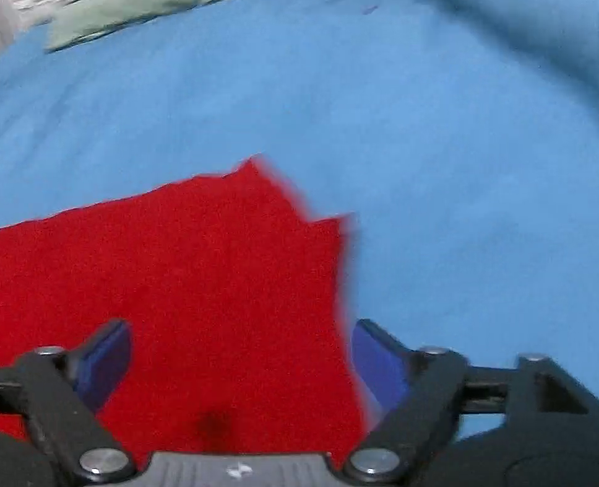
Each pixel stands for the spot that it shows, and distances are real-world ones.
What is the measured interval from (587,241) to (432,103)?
163mm

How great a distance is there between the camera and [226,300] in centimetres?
21.4

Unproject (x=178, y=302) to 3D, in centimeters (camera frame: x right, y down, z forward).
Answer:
(-5.9, 2.9, 21.8)

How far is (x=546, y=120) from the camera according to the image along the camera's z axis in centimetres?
27.3

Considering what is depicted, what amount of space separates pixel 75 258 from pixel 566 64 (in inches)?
15.04

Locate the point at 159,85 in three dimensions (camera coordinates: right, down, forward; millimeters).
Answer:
(-164, -189, 505)

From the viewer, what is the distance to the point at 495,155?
0.842 feet

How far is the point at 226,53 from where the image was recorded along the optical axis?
53.4 centimetres

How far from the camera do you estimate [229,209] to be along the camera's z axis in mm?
268

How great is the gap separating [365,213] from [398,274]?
0.151 feet

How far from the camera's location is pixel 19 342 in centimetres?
21.3

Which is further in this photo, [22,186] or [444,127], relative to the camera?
[22,186]

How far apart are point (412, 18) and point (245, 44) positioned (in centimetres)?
21.3

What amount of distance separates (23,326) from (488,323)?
23.9 centimetres

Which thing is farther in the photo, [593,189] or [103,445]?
[593,189]

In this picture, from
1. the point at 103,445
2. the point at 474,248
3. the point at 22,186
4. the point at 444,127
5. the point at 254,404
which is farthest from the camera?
the point at 22,186

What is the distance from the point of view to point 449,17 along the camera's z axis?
1.513 feet

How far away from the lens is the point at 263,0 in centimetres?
76.9

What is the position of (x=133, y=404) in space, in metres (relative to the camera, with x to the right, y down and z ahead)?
(-0.069, 0.069, 0.177)

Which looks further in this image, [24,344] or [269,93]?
[269,93]

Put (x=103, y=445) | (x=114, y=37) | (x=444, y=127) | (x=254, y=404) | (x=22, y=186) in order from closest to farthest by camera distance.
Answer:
1. (x=103, y=445)
2. (x=254, y=404)
3. (x=444, y=127)
4. (x=22, y=186)
5. (x=114, y=37)

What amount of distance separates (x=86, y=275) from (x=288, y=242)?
119mm

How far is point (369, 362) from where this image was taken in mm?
116
